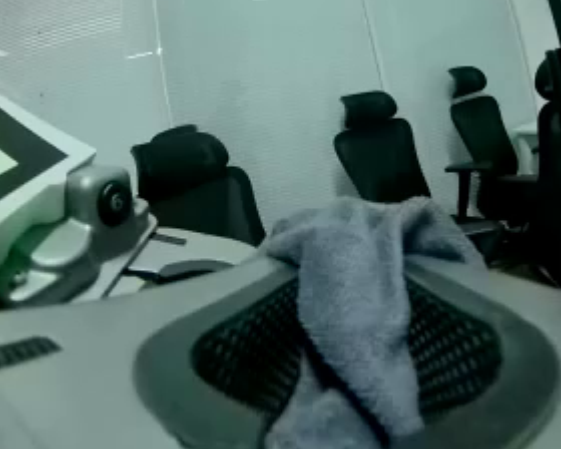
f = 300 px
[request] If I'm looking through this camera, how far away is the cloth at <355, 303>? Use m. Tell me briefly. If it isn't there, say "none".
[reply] 0.090 m from the camera.
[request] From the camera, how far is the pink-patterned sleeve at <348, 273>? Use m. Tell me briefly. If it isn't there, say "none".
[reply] none
